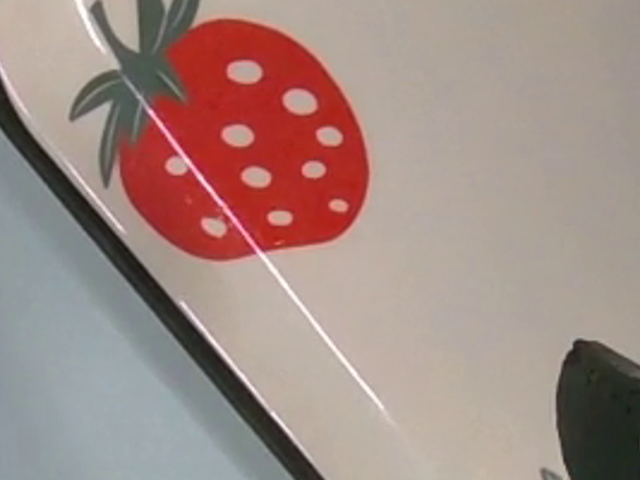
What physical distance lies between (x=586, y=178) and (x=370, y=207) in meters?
0.044

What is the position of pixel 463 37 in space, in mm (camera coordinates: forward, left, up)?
(198, -27, 38)

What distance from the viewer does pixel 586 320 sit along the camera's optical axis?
22.6 cm

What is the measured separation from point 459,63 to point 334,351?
0.067 metres

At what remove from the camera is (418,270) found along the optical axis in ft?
0.711

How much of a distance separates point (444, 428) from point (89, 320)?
8.3cm

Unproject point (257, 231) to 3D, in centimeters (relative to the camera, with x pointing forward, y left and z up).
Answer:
(21.0, 1.3, 0.2)

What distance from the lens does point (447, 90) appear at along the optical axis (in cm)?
20.2

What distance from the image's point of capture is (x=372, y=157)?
0.675 feet

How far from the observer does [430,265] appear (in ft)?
0.711

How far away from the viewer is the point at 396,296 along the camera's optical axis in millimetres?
219

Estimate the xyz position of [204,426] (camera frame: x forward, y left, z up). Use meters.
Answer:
(0.231, 0.026, -0.042)

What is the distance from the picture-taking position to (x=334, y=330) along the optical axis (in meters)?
0.221

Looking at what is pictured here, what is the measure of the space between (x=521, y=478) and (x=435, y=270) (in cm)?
6.0

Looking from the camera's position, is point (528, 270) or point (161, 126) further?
point (528, 270)

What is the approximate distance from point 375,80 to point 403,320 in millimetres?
53

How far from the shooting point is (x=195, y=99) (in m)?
0.197

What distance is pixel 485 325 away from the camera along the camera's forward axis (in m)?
0.224

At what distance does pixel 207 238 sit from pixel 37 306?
0.131 feet

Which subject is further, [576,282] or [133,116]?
[576,282]
